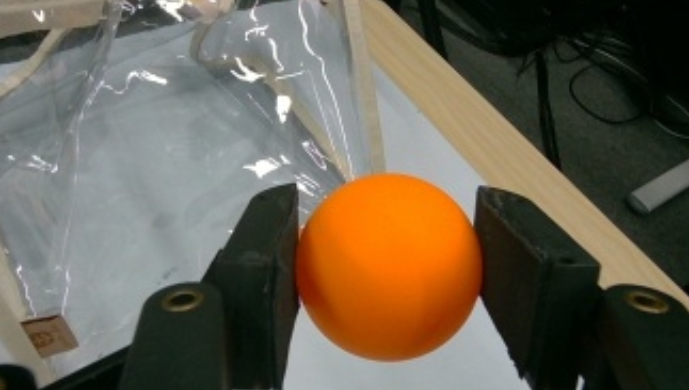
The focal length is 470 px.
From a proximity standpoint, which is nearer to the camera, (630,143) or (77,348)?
(77,348)

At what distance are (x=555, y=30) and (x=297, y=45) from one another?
1.503 m

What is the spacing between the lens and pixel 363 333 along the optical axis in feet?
0.279

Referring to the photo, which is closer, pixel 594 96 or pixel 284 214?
pixel 284 214

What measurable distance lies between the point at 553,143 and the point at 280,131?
1.211 metres

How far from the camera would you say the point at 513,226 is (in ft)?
0.265

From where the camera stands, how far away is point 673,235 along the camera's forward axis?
126.4cm

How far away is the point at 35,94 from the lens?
34.3 cm

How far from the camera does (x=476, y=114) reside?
0.485m

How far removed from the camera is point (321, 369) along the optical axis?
29.5cm

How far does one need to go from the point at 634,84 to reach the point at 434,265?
1.857 meters

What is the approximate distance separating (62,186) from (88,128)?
58 millimetres

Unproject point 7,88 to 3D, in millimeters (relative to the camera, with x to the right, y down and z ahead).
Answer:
(-238, -75, 327)

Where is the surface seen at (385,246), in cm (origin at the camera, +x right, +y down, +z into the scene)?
(0.7, 0.9, 8.4)

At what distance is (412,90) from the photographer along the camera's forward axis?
0.487 m

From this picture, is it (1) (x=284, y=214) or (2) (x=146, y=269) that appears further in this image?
(2) (x=146, y=269)

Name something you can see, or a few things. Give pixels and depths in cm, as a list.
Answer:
- smooth round orange ball (389, 265): 8.3 cm

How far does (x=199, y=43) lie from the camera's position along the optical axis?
394mm
